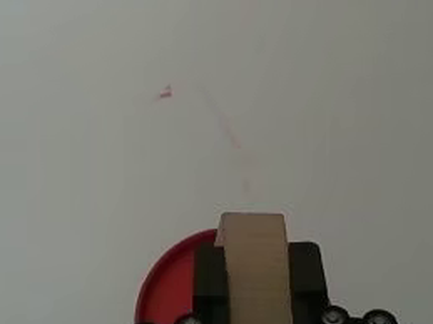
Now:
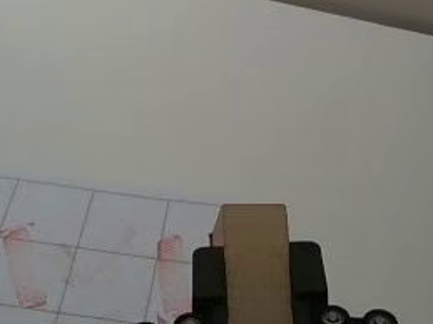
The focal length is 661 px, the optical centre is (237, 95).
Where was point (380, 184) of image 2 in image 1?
out of view
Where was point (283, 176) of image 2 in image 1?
out of view
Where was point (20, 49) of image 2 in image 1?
out of view
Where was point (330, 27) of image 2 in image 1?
out of view
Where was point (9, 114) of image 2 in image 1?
out of view
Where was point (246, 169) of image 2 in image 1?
out of view
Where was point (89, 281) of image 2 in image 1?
out of view
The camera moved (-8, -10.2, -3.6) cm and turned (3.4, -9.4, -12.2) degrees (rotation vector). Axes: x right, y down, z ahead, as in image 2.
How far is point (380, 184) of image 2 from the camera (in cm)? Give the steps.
Same point in image 1: out of view, so can't triangulate
Depth by eye ≈ 36.5 cm
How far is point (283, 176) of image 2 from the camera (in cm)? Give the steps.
Same point in image 1: out of view, so can't triangulate
Depth by eye ≈ 36.4 cm
